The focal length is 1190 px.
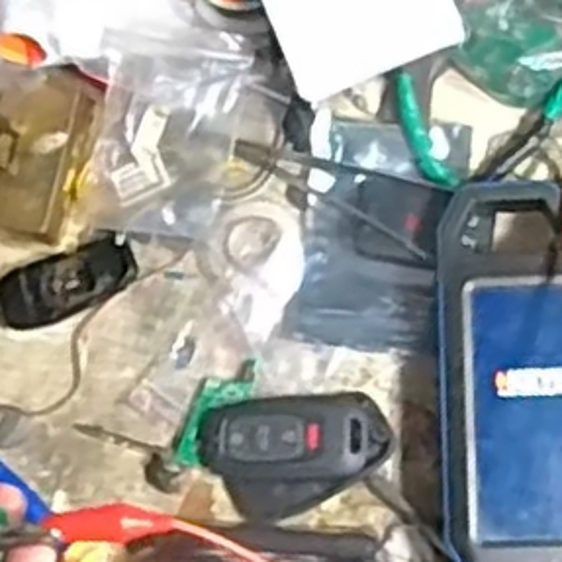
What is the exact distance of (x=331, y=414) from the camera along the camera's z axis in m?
0.545

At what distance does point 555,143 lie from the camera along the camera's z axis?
22.62 inches

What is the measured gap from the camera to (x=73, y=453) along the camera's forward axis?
574 mm

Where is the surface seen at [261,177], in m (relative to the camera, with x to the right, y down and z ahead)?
(-0.010, -0.052, 0.595)

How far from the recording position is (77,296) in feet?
1.933

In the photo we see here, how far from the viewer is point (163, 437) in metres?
0.574

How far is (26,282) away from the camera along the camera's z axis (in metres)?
0.588

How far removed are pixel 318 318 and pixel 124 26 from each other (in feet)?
0.568

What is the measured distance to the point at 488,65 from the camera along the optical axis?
566 mm

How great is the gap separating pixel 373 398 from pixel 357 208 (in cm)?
9.2

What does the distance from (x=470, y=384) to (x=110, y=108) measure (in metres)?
0.220

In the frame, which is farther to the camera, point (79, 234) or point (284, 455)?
point (79, 234)

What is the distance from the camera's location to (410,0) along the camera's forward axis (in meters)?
0.561

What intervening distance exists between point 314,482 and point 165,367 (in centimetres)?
9.1

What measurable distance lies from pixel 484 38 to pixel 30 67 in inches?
8.64

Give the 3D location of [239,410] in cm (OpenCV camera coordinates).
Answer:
(-1.8, 5.9, 55.6)

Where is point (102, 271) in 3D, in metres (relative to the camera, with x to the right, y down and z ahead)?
(-0.085, -0.005, 0.589)

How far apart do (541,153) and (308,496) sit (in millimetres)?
200

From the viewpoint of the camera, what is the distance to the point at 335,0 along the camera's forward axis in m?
0.563
